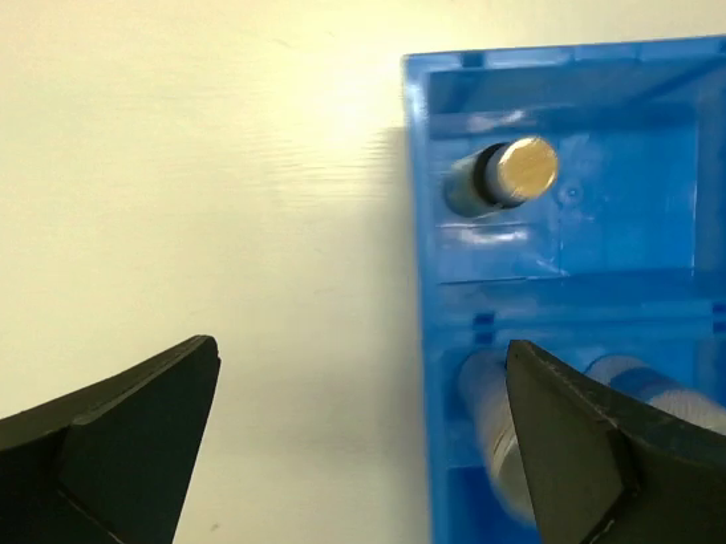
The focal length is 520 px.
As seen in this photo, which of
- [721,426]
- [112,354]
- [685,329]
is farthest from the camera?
[112,354]

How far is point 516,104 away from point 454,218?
3.55 inches

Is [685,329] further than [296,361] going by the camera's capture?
No

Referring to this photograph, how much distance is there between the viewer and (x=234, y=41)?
15.26 inches

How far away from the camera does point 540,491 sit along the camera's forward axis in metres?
0.12

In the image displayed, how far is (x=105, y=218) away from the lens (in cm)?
40.8

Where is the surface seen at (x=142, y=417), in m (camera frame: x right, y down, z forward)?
(-0.044, 0.029, 0.104)

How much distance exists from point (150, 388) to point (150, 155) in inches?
13.18

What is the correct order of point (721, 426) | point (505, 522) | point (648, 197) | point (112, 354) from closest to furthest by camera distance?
point (721, 426) < point (505, 522) < point (648, 197) < point (112, 354)

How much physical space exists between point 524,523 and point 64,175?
1.377ft

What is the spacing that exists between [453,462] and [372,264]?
6.77 inches

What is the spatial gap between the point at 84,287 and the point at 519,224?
0.34 metres

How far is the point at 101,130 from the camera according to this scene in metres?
0.40

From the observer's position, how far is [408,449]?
1.369 feet

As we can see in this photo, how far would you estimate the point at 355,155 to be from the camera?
393 millimetres

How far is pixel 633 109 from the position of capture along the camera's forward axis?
373mm

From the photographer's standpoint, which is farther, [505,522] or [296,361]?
[296,361]

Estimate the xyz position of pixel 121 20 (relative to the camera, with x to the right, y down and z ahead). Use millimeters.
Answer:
(-177, -184, 390)

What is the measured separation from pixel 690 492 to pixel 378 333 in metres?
0.35

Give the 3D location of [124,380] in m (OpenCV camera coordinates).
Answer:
(-0.050, 0.023, 0.108)

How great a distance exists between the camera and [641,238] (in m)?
0.39

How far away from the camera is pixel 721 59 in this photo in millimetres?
277

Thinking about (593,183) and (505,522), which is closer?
(505,522)
